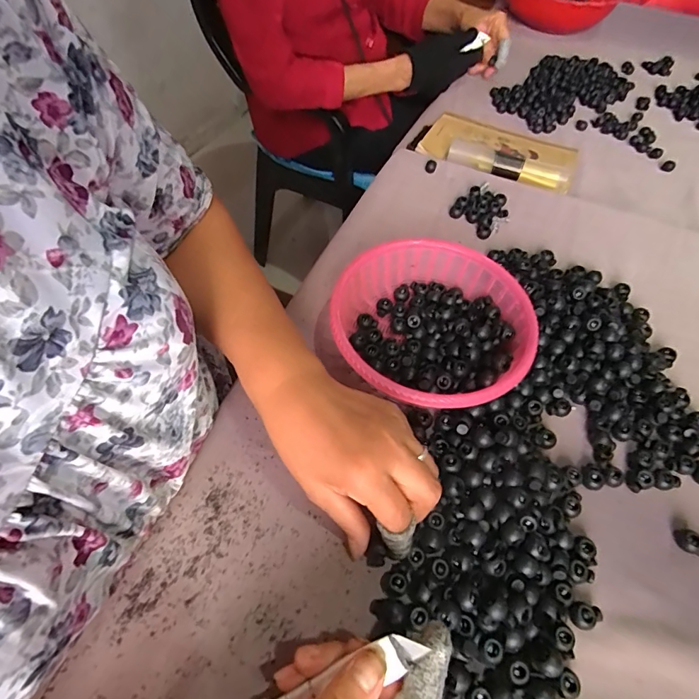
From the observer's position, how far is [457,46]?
2.429ft

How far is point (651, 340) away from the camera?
0.40 meters

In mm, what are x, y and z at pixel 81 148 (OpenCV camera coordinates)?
(-135, -101, 212)

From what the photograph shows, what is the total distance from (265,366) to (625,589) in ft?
0.95

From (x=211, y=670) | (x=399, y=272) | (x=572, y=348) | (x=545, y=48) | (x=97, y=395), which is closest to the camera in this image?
(x=97, y=395)

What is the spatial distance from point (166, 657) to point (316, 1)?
0.86 metres

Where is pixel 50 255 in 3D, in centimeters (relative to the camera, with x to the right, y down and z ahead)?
(-13.2, -4.1, 18.5)

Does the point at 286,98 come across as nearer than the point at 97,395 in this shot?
No

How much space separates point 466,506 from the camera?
29.2 centimetres

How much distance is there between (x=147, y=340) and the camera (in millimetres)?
220

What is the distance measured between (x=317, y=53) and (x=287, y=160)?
222 mm

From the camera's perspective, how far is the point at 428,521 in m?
0.30

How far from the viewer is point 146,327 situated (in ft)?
0.73

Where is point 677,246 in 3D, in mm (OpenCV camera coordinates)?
(382, -120, 490)

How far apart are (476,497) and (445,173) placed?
16.45 inches

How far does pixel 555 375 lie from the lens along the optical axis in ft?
1.19

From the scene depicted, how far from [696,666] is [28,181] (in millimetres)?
452

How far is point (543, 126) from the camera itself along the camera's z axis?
0.67m

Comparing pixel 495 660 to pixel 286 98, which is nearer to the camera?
pixel 495 660

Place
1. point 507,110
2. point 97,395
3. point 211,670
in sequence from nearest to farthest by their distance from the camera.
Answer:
point 97,395
point 211,670
point 507,110

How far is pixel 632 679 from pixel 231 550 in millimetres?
266

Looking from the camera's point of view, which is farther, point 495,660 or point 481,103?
point 481,103

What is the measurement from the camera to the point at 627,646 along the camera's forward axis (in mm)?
268
